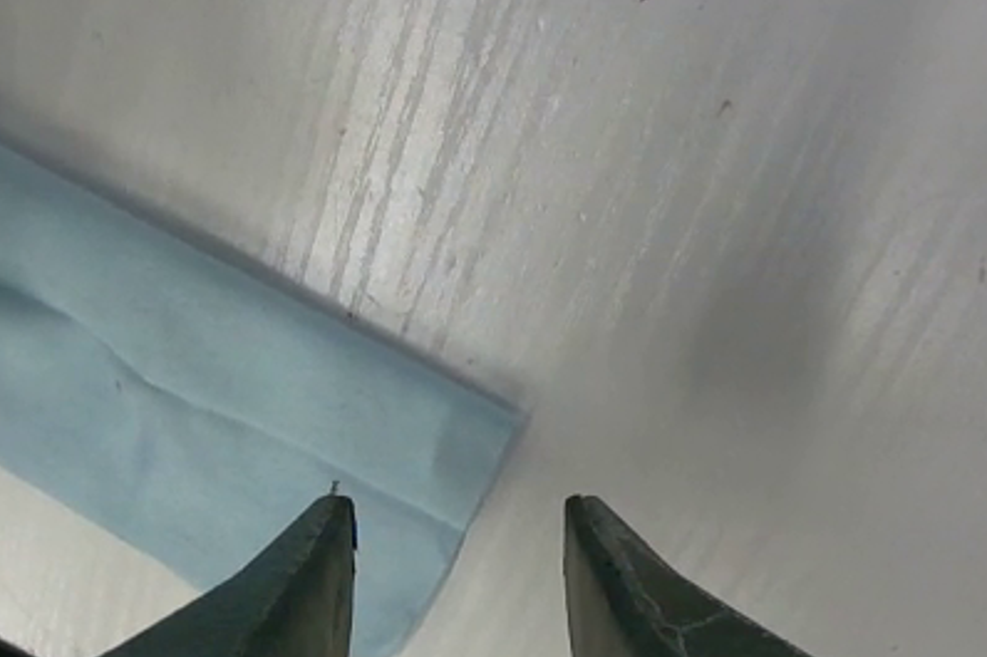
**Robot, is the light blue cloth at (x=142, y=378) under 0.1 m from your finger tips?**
yes

